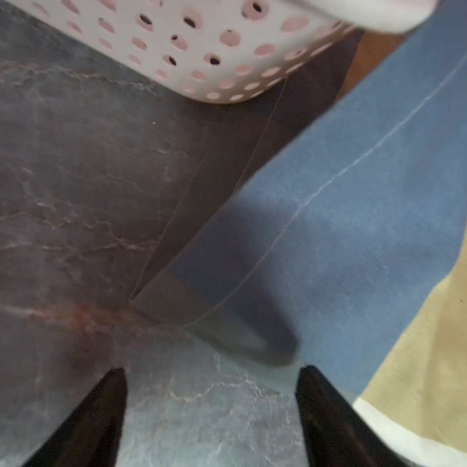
* **end effector advance needed to reach the white perforated basket at (218,51):** 3.7 cm
* **Vertical direction from the tool axis to the white perforated basket at (218,51) in wrist view:** Up
